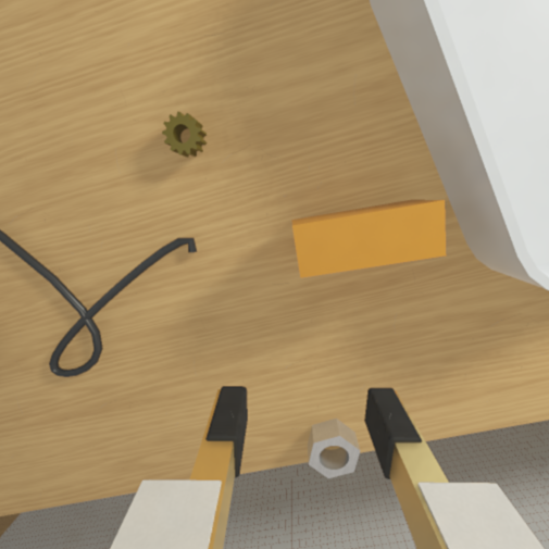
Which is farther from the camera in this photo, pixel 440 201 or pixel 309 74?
pixel 309 74

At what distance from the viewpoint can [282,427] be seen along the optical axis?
10.31 inches

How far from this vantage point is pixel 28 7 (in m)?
0.194

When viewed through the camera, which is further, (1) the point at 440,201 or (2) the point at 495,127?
(2) the point at 495,127

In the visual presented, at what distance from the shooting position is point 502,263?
186 millimetres

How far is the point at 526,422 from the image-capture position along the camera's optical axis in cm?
24.8

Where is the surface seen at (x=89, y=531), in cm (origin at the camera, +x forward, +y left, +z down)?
(62.0, 38.5, 53.5)

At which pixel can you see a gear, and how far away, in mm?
(176, 133), 199 mm

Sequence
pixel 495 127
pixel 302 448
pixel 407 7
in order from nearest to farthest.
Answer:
pixel 407 7 < pixel 495 127 < pixel 302 448

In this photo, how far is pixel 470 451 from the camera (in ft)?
1.845

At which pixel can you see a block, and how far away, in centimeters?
(370, 237), 17.1 centimeters

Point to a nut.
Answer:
(335, 457)

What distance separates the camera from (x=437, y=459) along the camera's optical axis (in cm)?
56.5

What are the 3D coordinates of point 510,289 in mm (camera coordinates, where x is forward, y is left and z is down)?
(221, -177, 12)

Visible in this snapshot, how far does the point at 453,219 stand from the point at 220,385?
0.733ft

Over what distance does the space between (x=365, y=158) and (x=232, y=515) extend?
2.198 feet

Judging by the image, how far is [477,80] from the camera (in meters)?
0.187

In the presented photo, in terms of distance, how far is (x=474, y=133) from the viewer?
0.151 metres

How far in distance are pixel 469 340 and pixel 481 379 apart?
3.8cm

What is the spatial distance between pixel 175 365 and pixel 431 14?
275 mm
